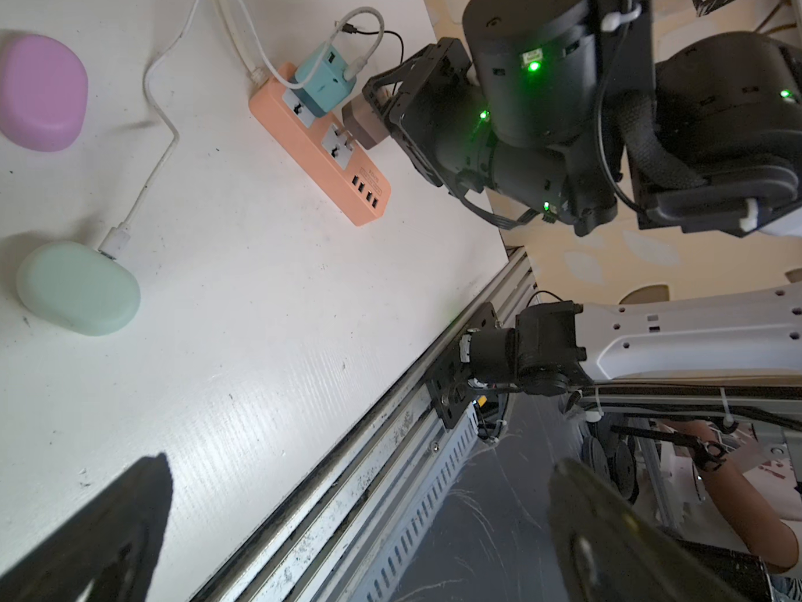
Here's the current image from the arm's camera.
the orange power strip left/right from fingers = 4 centimeters to the left
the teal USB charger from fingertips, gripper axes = 3 centimeters to the left / 6 centimeters up / 29 centimeters forward
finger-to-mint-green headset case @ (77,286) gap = 19 centimeters
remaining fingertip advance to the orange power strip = 30 centimeters
